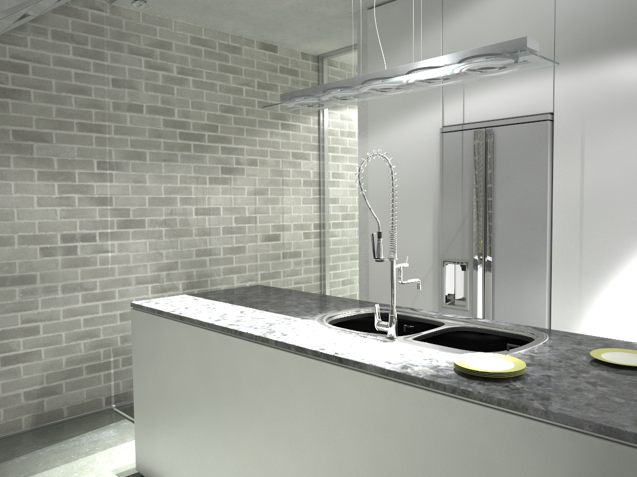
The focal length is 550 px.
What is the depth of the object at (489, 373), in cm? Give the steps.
Edges: (453, 366), (525, 370)
Actual span ≈ 22.4 cm
Apparent span = √((525 − 453)² + (370 − 366)²) = 72 px
Depth = focal length × actual span / apparent span = 550 × 22.4 / 72 = 171.1 cm
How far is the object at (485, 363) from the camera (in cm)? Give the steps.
Edges: (453, 362), (524, 362)
Actual span ≈ 22.0 cm
Apparent span = 524 − 453 = 71 px
Depth = focal length × actual span / apparent span = 550 × 22.0 / 71 = 170.4 cm
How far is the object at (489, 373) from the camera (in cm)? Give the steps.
Edges: (454, 368), (526, 370)
Actual span ≈ 22.3 cm
Apparent span = √((526 − 454)² + (370 − 368)²) = 72 px
Depth = focal length × actual span / apparent span = 550 × 22.3 / 72 = 170.3 cm
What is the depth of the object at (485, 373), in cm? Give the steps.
Edges: (454, 368), (525, 371)
Actual span ≈ 22.1 cm
Apparent span = √((525 − 454)² + (371 − 368)²) = 71 px
Depth = focal length × actual span / apparent span = 550 × 22.1 / 71 = 171.2 cm
